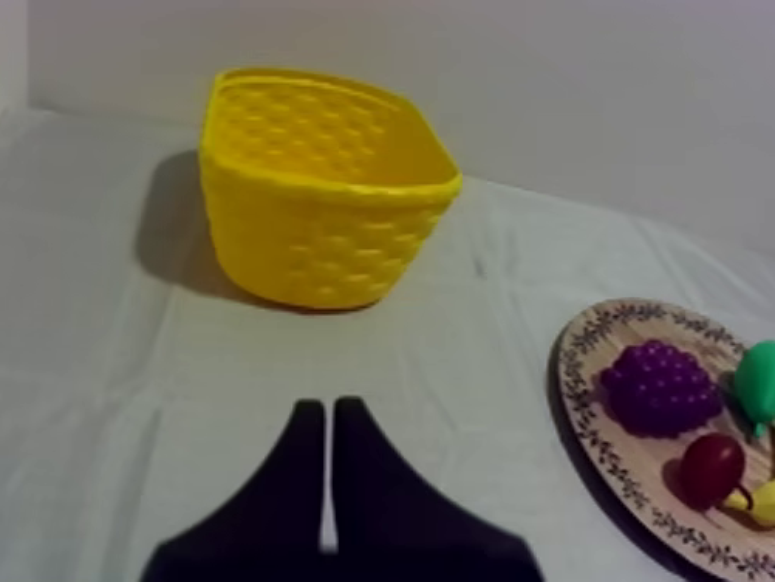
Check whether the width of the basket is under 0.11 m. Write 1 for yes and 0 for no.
0

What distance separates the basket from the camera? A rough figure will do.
0.40 m

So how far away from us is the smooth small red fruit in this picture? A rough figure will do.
0.34 m

